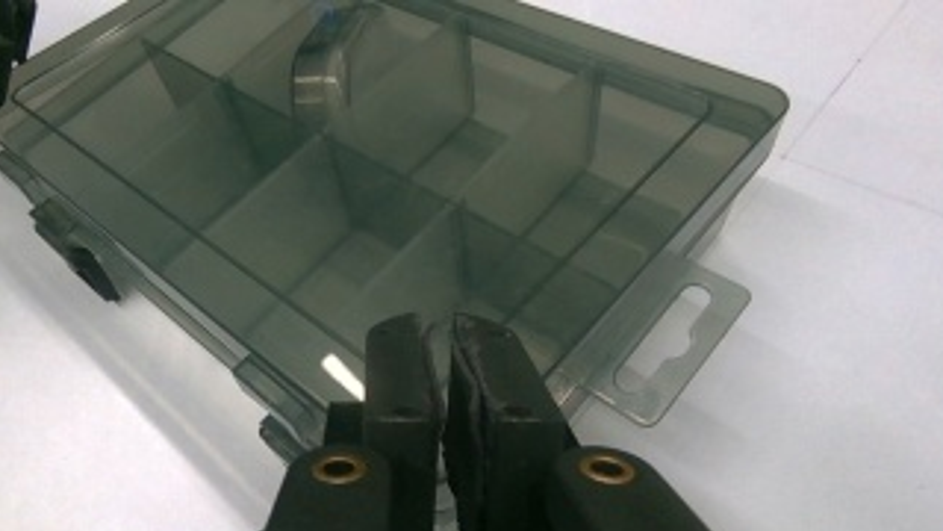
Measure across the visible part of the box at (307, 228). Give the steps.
True size ≈ 19.1 cm
Endpoints: (36, 228), (717, 228)
Size in pixels = 717 - 36 = 681 px
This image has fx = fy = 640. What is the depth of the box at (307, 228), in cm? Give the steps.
Distance from the camera = focal length * true size / size in pixels = 640 * 19.1 / 681 = 18.0 cm
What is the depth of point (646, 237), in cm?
13.8
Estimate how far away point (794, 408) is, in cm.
16.0
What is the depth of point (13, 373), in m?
0.214
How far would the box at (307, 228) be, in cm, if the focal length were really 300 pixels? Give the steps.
Distance from the camera = focal length * true size / size in pixels = 300 * 19.1 / 681 = 8.4 cm
